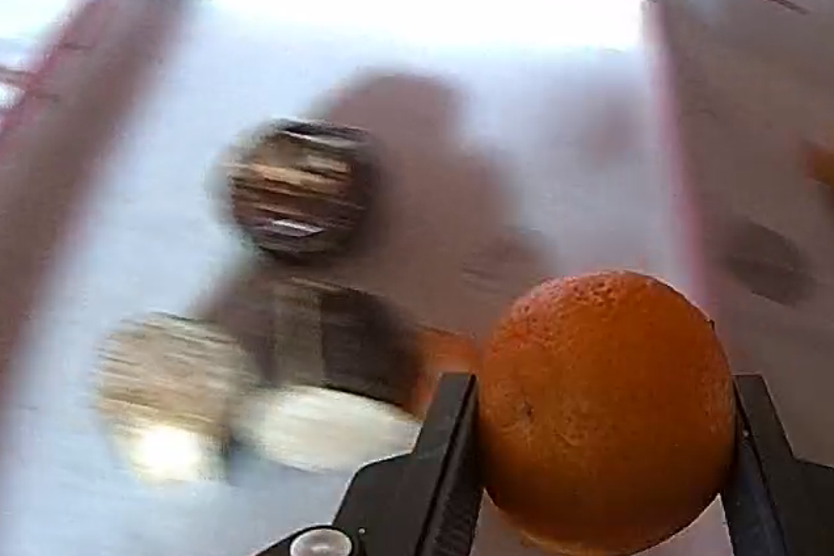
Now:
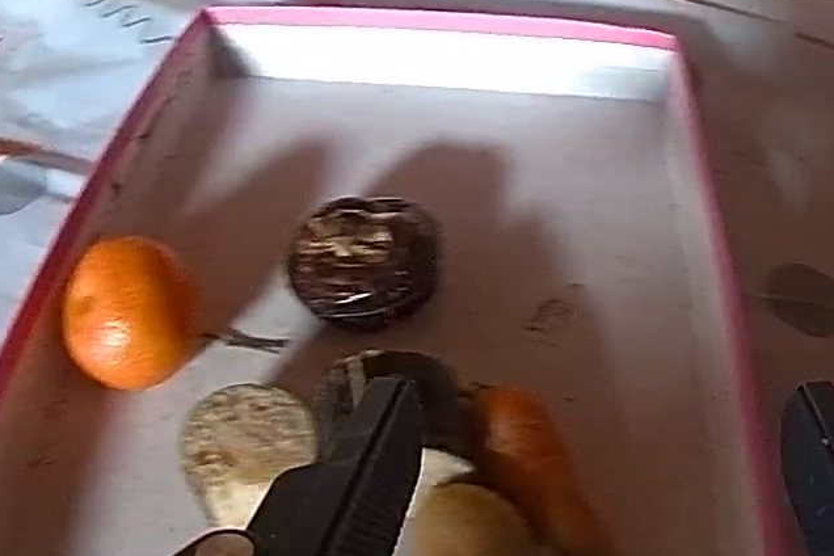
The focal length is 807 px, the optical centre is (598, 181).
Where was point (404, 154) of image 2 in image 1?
[352, 81]
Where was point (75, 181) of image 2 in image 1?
[1, 92]
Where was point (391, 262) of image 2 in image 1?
[342, 194]
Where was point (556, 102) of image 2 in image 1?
[515, 40]
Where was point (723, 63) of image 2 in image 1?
[689, 15]
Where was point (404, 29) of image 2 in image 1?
out of view
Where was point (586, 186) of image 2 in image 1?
[541, 128]
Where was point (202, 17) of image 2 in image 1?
out of view
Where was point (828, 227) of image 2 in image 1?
[788, 189]
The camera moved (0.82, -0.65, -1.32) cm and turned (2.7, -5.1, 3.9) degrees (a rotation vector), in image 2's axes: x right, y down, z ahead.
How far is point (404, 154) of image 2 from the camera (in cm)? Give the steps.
Match in image 1: (352, 81)
Lens distortion: too large to triangulate
Depth by eye ≈ 27.5 cm
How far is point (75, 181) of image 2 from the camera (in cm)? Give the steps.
Match in image 1: (1, 92)
Lens distortion: too large to triangulate
Depth by eye ≈ 24.7 cm
